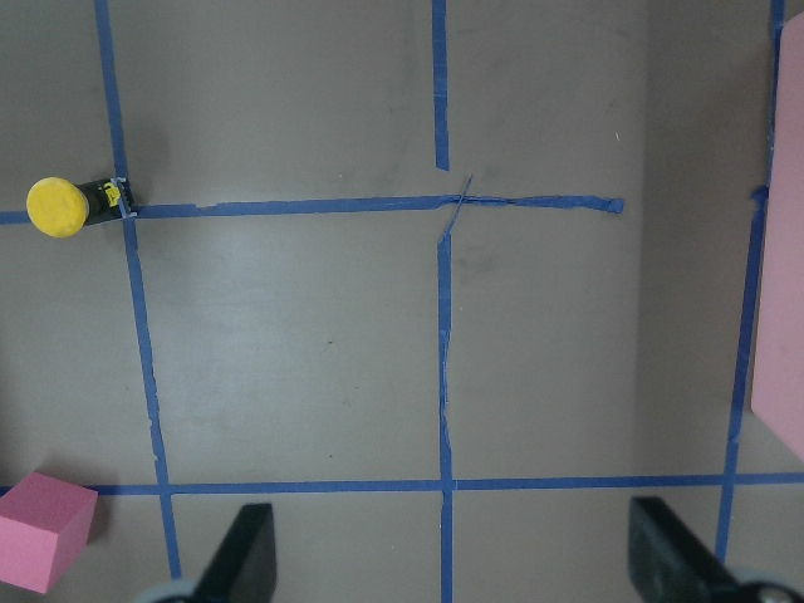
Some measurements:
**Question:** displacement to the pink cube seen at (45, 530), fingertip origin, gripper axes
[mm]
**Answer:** 290 mm left, 146 mm down and 269 mm forward

